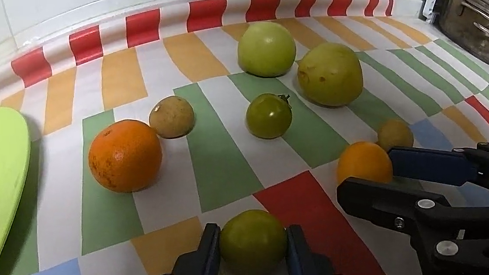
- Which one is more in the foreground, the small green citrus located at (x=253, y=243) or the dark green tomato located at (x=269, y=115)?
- The small green citrus is nearer the lens.
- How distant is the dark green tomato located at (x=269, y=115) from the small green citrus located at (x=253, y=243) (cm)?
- About 8.3cm apart.
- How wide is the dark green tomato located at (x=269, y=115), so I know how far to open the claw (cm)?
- It's about 3.0cm across.
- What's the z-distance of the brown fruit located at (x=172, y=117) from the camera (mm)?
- I'd say 159mm.
